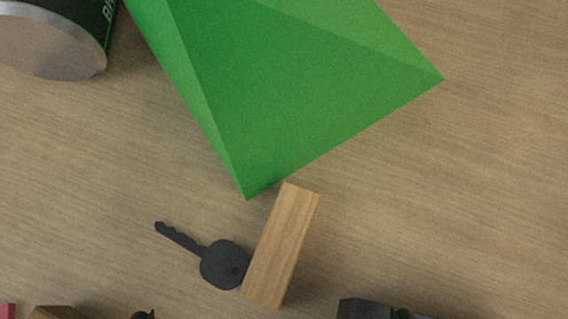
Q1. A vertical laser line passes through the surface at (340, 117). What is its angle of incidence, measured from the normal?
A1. 90°

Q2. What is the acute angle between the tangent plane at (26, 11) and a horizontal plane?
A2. 49°

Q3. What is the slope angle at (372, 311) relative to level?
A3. 0°

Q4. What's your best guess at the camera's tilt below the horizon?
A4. 70°

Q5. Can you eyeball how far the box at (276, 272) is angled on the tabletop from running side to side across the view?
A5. 69°

